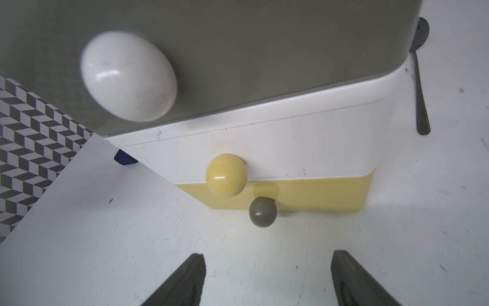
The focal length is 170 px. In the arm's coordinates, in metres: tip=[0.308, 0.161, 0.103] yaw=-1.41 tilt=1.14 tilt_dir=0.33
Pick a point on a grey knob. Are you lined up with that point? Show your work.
Grey knob: at (262, 212)
Where the gripper would land, going straight down: (296, 275)
Gap right in the picture ≈ -0.016 m
Gap up in the picture ≈ 0.043 m
Picture right, in the arm's axes = (cos(yaw), sin(yaw)) = (cos(-1.41), sin(-1.41)) = (0.160, -0.987)
Picture up, in the arm's axes = (-sin(yaw), cos(yaw)) = (0.987, 0.160)
Move = gap right × picture right + gap up × picture up = -0.016 × (0.160, -0.987) + 0.043 × (0.987, 0.160) = (0.040, 0.023) m
Target = tip + move = (0.308, 0.161) + (0.040, 0.023) = (0.348, 0.184) m
Length of the move = √(0.040² + 0.023²) = 0.046 m
Lined up (within 0.02 m)? 0.046 ≥ 0.02, so no
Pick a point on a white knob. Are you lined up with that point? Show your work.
White knob: at (128, 77)
Where the gripper would land, going straight down: (296, 275)
Gap right in the picture ≈ -0.020 m
Gap up in the picture ≈ 0.039 m
Picture right, in the arm's axes = (cos(yaw), sin(yaw)) = (cos(-1.41), sin(-1.41)) = (0.160, -0.987)
Picture up, in the arm's axes = (-sin(yaw), cos(yaw)) = (0.987, 0.160)
Move = gap right × picture right + gap up × picture up = -0.020 × (0.160, -0.987) + 0.039 × (0.987, 0.160) = (0.035, 0.026) m
Target = tip + move = (0.308, 0.161) + (0.035, 0.026) = (0.343, 0.187) m
Length of the move = √(0.035² + 0.026²) = 0.044 m
Lined up (within 0.02 m)? 0.044 ≥ 0.02, so no
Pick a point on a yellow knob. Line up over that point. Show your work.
Yellow knob: at (226, 175)
Where the gripper would land, going straight down: (296, 275)
Gap right in the picture ≈ -0.020 m
Gap up in the picture ≈ 0.044 m
Picture right, in the arm's axes = (cos(yaw), sin(yaw)) = (cos(-1.41), sin(-1.41)) = (0.160, -0.987)
Picture up, in the arm's axes = (-sin(yaw), cos(yaw)) = (0.987, 0.160)
Move = gap right × picture right + gap up × picture up = -0.020 × (0.160, -0.987) + 0.044 × (0.987, 0.160) = (0.040, 0.027) m
Target = tip + move = (0.308, 0.161) + (0.040, 0.027) = (0.348, 0.188) m
Length of the move = √(0.040² + 0.027²) = 0.048 m
Lined up before moving (within 0.02 m)? 0.048 ≥ 0.02, so no
